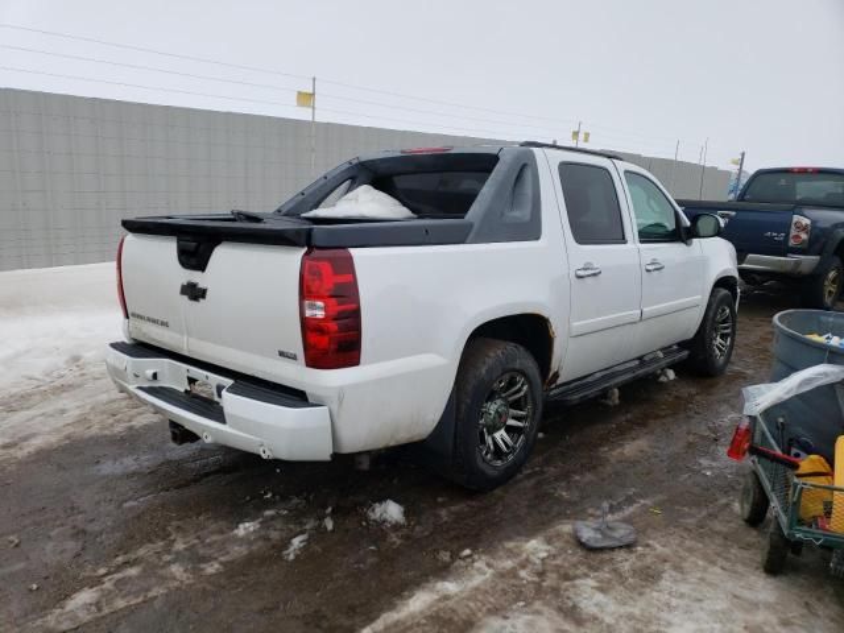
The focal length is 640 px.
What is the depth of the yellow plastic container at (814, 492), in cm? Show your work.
Opposite edges: (811, 455), (818, 519)
Physical size ≈ 27.2 cm
Apparent size = √((818 - 811)² + (519 - 455)²) = 64 px
Distance = focal length × physical size / apparent size = 640 × 27.2 / 64 = 272.0 cm
